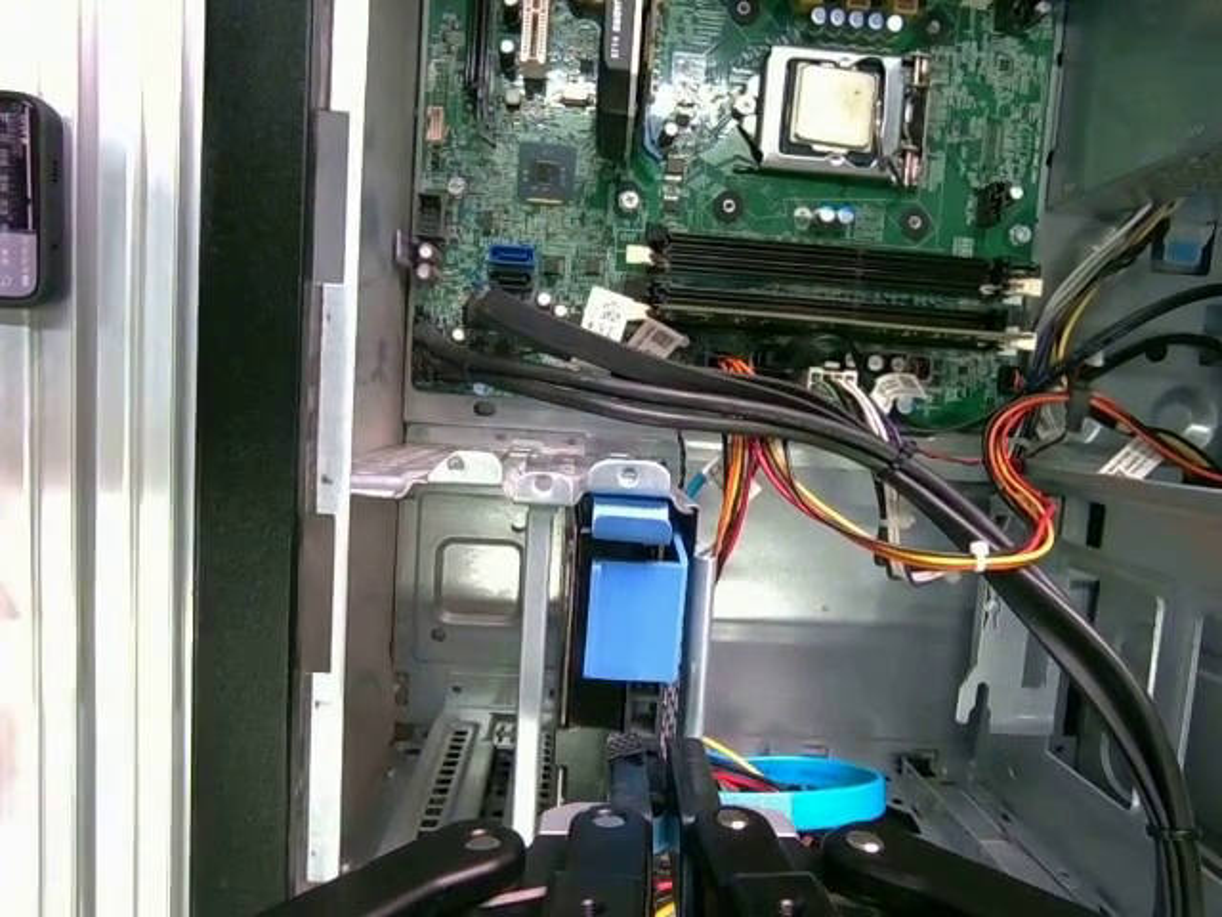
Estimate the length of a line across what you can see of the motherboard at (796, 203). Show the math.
True span ≈ 24.3 cm
Edge pixels: (419, 182), (1035, 217)
Span in pixels = √((1035 − 419)² + (217 − 182)²) = 617 px
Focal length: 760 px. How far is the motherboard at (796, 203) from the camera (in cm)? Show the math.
Distance = focal length × true span / span in pixels = 760 × 24.3 / 617 = 29.9 cm
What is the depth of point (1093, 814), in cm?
25.1
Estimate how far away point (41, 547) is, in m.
0.31
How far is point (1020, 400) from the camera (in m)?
0.28
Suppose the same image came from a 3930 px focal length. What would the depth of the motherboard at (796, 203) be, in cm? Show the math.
Distance = focal length × true span / span in pixels = 3930 × 24.3 / 617 = 154.8 cm
